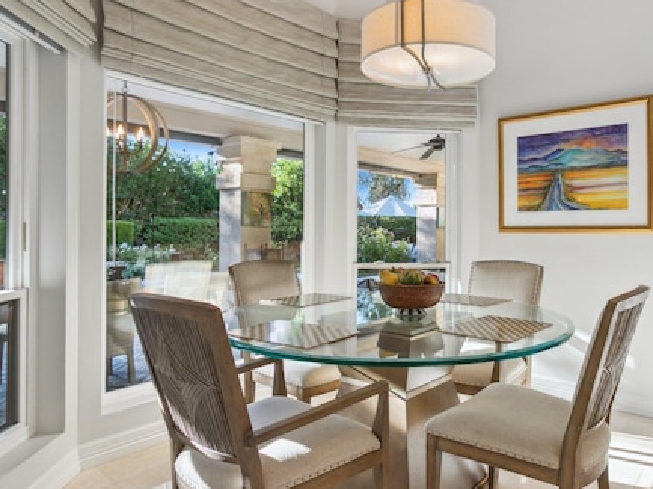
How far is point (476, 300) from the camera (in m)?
2.56
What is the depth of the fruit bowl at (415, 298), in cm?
198.0
